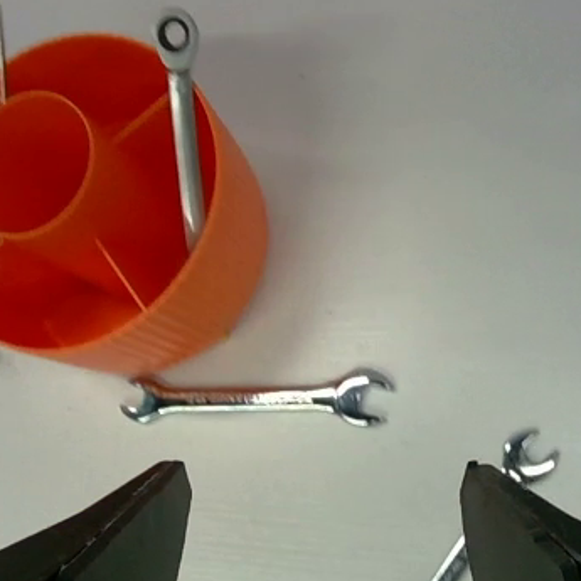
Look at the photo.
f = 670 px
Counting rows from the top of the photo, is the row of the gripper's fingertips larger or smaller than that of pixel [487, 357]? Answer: Larger.
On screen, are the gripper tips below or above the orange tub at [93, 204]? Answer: Below.
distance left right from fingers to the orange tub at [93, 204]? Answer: Left by 3.6 in.
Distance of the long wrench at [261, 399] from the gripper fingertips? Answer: 8.1 in.
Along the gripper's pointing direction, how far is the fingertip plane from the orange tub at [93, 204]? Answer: 5.8 in.
